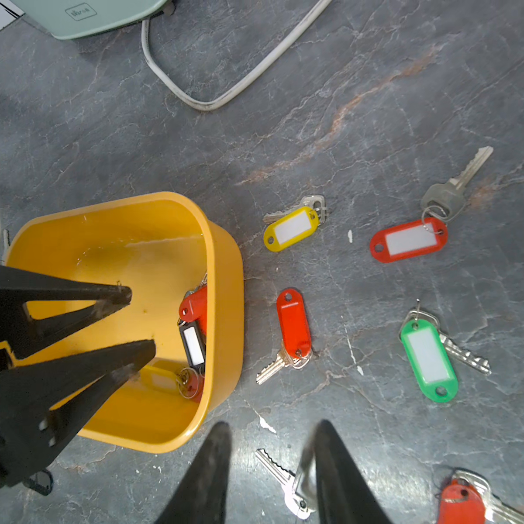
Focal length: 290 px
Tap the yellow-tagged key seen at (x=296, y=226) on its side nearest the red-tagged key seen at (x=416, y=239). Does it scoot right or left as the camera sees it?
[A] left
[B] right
[A]
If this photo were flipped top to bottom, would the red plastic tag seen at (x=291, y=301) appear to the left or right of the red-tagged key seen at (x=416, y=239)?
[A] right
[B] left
[B]
